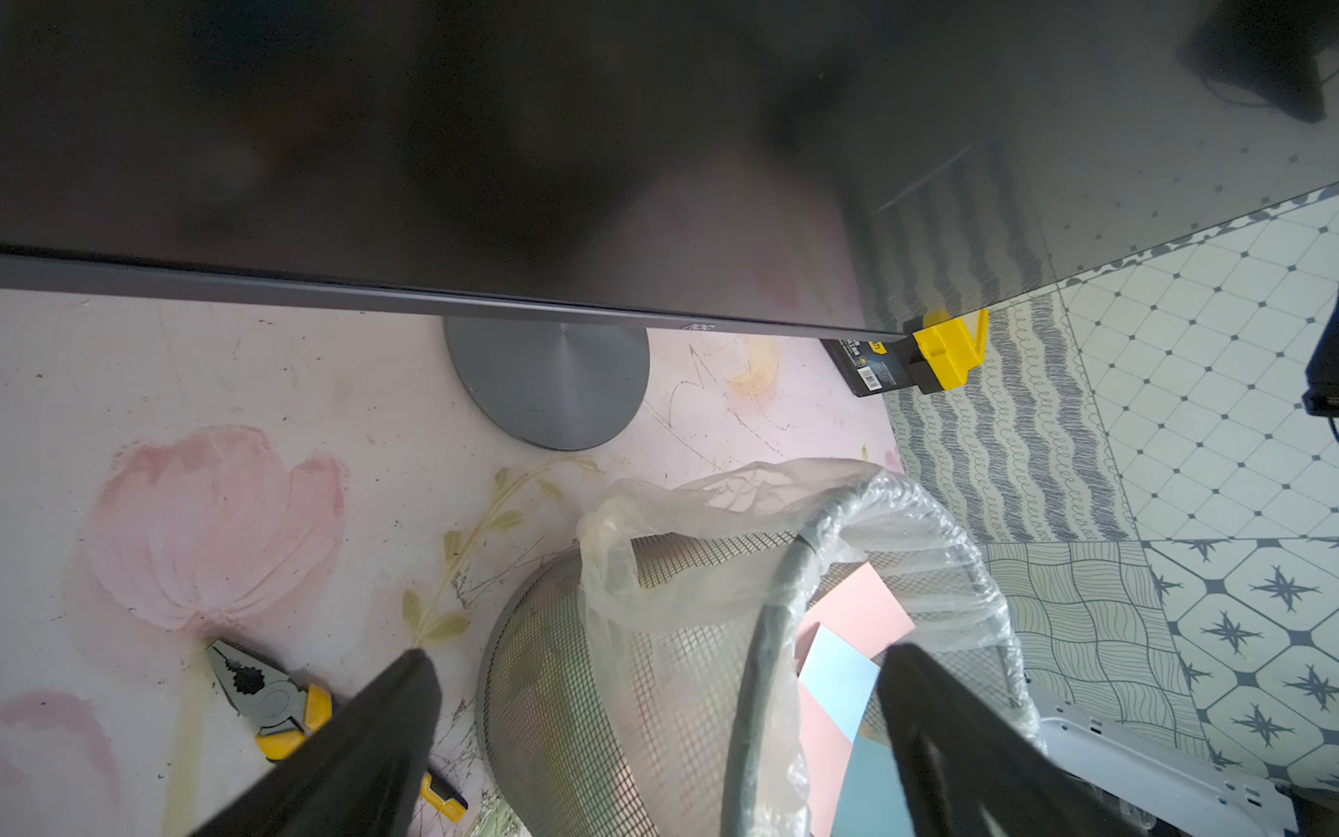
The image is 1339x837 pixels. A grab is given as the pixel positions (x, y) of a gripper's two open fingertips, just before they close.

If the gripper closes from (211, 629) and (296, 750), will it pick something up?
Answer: Yes

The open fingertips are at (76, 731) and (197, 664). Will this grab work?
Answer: No

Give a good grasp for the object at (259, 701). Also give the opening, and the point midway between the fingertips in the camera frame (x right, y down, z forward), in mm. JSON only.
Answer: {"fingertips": [[207, 723], [312, 651]], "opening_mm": 49, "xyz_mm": [-219, 143, 259]}

